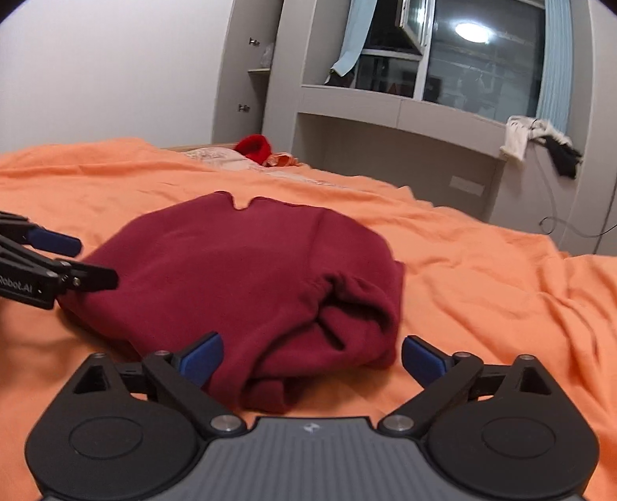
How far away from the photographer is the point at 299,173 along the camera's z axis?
3.913 ft

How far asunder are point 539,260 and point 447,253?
190 millimetres

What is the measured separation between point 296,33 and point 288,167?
1.156m

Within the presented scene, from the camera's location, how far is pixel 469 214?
191.8 cm

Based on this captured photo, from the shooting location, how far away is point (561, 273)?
1.063 ft

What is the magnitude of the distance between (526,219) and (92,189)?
182.8cm

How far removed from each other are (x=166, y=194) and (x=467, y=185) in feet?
6.639

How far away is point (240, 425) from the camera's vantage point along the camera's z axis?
0.056m

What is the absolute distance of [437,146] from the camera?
6.246 ft

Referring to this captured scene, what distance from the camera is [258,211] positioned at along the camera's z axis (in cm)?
33.8

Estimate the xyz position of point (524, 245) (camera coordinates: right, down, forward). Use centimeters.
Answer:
(39.9, -1.5, 43.6)

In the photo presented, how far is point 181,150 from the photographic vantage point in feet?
3.392

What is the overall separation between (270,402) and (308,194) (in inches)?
17.86

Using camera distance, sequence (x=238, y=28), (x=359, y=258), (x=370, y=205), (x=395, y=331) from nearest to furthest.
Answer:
(x=395, y=331) < (x=359, y=258) < (x=370, y=205) < (x=238, y=28)

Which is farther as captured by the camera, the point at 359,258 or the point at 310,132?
the point at 310,132

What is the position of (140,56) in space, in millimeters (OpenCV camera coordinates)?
(-966, -1135, 1208)

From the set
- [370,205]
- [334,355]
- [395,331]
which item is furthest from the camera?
[370,205]

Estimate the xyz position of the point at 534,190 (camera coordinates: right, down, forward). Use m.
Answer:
(1.229, -0.347, 1.225)

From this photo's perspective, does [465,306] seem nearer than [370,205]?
Yes

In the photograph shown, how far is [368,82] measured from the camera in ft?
7.100

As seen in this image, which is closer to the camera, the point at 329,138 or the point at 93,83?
the point at 93,83

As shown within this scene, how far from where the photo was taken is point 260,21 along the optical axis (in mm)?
1734

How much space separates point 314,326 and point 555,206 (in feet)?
5.607
